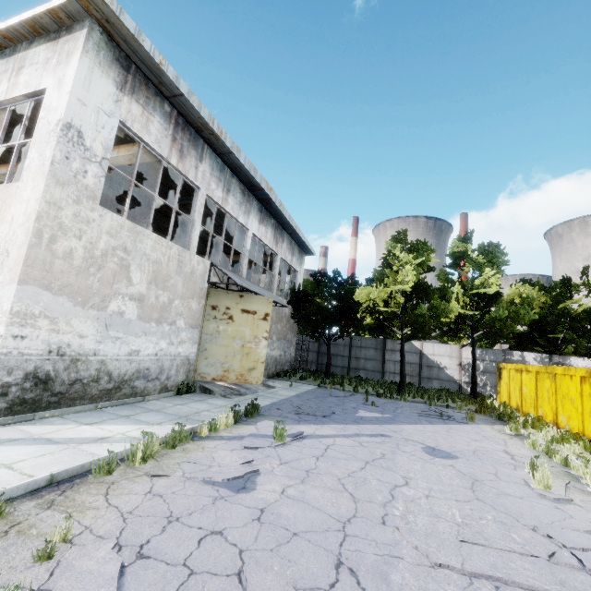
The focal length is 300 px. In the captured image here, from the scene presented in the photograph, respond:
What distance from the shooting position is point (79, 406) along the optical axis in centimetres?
747

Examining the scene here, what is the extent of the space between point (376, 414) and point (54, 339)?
34.9 feet

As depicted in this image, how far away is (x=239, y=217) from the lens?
14.7 m

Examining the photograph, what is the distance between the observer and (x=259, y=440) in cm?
685

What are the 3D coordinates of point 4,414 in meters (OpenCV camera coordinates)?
(-6.19, 2.52, 6.28)

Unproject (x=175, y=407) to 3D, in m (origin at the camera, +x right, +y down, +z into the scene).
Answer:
(-3.66, 3.43, 9.04)

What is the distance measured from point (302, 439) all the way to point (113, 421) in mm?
4587

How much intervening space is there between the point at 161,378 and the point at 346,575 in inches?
355

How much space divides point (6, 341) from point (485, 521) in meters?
9.47

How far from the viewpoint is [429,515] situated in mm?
4430

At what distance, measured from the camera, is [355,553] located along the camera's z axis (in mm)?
3408

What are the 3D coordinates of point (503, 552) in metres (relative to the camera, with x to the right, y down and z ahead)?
(2.59, 3.20, 3.68)

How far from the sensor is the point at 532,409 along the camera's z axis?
14.0 m

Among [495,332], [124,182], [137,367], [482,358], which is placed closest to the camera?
[137,367]

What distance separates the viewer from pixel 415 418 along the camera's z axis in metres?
11.5

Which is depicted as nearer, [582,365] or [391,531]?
[391,531]

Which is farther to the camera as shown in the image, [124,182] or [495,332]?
[495,332]

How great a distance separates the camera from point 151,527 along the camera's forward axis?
3.45 metres

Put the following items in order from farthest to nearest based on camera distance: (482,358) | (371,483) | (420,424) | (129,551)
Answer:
(482,358) → (420,424) → (371,483) → (129,551)

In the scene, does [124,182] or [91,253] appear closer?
[91,253]

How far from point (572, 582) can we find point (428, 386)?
22203mm

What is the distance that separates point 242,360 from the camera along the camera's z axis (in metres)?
12.6

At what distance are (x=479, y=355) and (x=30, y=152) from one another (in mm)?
27393
